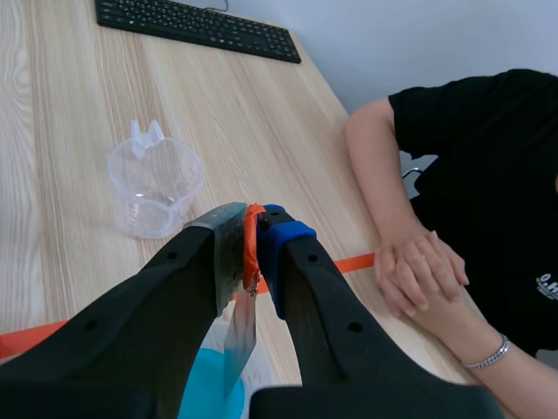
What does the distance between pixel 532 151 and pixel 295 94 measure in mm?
426

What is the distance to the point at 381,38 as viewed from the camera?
0.800 meters

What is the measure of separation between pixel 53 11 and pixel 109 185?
14.69 inches

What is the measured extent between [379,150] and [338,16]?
16.43 inches

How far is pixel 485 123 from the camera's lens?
54.2cm

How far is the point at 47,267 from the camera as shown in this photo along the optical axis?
0.342 meters

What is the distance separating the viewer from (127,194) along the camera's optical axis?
33.2cm

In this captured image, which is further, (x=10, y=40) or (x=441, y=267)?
(x=10, y=40)

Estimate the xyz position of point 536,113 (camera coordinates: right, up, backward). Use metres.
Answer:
(0.382, 0.143, -0.503)

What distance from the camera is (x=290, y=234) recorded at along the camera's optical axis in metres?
0.102

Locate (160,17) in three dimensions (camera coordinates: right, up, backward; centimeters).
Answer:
(-22.5, 36.6, -66.1)

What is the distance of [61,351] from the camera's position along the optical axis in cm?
5.8

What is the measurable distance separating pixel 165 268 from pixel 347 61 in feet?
2.929

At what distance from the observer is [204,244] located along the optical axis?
9.7cm

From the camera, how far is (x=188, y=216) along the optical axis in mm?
440

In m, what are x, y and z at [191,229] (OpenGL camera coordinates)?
(-0.026, -0.006, -0.103)

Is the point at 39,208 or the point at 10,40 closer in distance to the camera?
the point at 39,208

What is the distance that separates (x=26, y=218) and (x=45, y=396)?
39.5 centimetres

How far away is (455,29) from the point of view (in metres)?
0.725

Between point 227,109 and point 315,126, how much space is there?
0.574 feet

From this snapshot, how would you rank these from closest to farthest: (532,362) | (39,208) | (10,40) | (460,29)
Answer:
(39,208), (532,362), (10,40), (460,29)

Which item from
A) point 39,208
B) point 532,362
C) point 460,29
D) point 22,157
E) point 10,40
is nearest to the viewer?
point 39,208
